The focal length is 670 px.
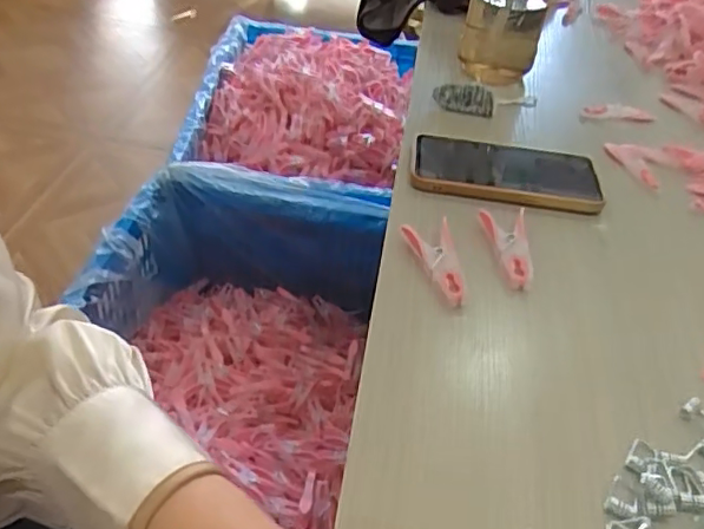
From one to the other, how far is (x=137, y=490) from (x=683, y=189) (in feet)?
1.660

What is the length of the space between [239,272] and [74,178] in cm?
80.9

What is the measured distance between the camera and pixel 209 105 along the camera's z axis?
1.268 metres

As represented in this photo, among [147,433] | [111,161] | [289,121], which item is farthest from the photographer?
[111,161]

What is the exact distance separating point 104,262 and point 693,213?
28.07 inches

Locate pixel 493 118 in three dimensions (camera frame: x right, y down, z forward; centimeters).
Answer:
(13.5, -13.9, 63.4)

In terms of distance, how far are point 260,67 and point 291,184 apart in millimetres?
454

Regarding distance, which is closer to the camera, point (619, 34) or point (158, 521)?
point (158, 521)

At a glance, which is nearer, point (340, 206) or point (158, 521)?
point (158, 521)

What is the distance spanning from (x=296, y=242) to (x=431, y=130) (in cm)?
57.7

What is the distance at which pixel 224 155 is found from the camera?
4.065 feet

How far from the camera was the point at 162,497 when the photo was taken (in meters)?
0.278

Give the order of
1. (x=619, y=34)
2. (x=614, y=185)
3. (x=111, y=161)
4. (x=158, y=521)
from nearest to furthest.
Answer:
1. (x=158, y=521)
2. (x=614, y=185)
3. (x=619, y=34)
4. (x=111, y=161)

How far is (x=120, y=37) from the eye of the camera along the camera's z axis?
2.465 metres

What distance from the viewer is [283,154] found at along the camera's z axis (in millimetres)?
1166

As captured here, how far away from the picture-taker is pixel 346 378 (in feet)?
3.347

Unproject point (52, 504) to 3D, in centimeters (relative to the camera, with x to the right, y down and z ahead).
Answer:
(-14.6, 11.7, 32.5)

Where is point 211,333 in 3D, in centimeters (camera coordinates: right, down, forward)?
(-22.1, 10.8, 104.7)

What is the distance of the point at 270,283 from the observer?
116.8 centimetres

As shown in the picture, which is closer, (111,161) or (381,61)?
(381,61)

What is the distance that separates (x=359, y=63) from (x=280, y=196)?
508 millimetres

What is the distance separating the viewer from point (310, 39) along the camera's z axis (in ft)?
4.643

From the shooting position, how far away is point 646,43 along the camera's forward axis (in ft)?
2.734
